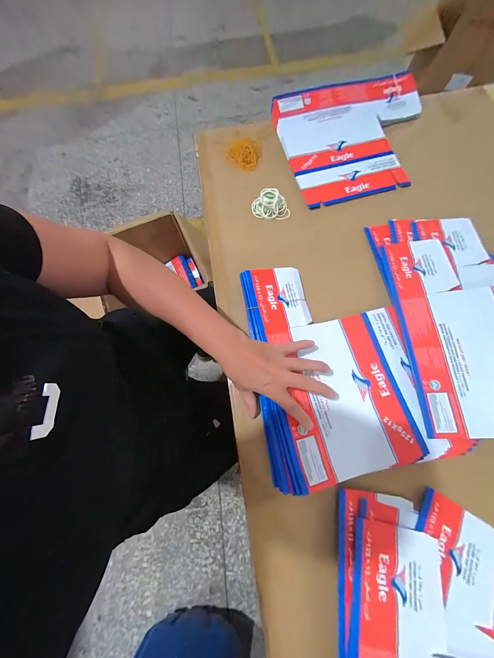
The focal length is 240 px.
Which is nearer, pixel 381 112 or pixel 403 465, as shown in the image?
pixel 403 465

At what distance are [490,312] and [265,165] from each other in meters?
0.524

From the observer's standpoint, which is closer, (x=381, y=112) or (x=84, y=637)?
(x=381, y=112)

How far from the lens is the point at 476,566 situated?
0.308m

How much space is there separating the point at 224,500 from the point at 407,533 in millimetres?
843

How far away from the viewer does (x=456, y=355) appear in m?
0.380

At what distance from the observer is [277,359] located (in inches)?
13.10

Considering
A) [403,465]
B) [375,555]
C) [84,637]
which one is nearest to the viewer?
[375,555]

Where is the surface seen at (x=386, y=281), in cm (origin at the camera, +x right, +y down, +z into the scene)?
(26.4, -9.0, 44.6)

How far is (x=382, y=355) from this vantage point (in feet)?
1.325

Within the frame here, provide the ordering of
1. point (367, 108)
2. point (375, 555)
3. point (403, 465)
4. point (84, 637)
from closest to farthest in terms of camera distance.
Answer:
point (375, 555) → point (403, 465) → point (367, 108) → point (84, 637)

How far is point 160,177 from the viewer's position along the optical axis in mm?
1734

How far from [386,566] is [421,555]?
0.050 meters

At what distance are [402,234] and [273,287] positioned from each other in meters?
0.296

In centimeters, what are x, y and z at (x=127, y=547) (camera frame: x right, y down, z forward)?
(-47.7, 87.6, 94.0)

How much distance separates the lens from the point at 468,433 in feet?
1.143

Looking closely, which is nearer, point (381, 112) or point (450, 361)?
point (450, 361)

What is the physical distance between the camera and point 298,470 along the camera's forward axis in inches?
12.82

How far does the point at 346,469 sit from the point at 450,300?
331 millimetres

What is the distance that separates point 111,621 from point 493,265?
5.226 ft

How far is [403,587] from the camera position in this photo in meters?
0.291

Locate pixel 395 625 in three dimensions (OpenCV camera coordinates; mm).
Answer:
(177, 352, 279)

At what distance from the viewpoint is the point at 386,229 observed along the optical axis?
48.0 centimetres
